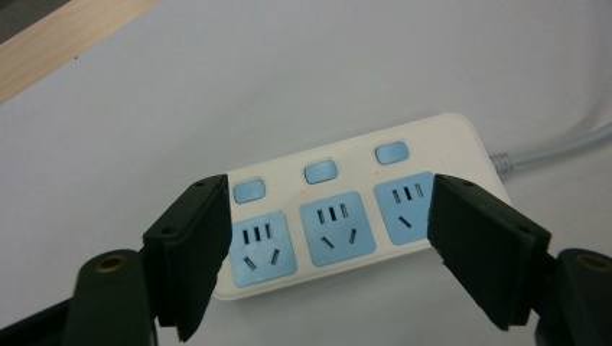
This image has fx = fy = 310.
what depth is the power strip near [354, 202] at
Roughly 0.170 metres.
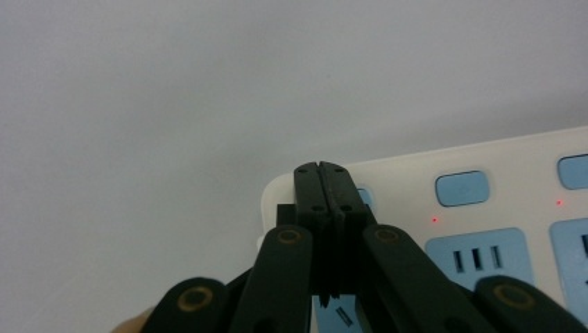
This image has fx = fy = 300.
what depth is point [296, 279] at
Roughly 0.057 metres.
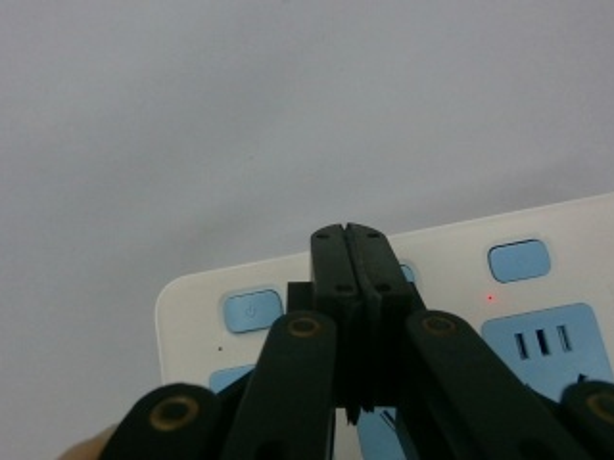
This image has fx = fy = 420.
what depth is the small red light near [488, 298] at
Roughly 0.126 metres.
